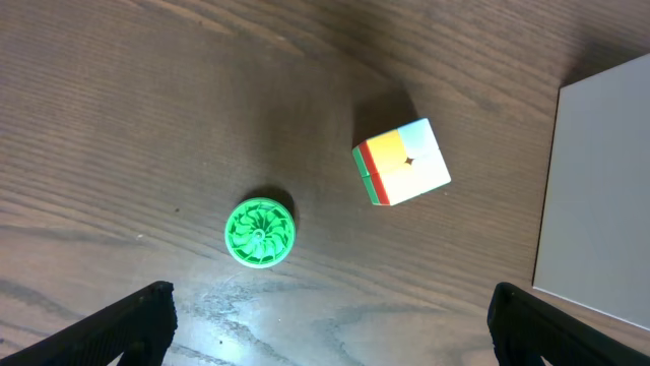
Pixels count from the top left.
What is the position of the green round toy in inches, measured from the camera along the axes x right, y up, z backward?
Answer:
(-1.9, -1.4, -9.5)
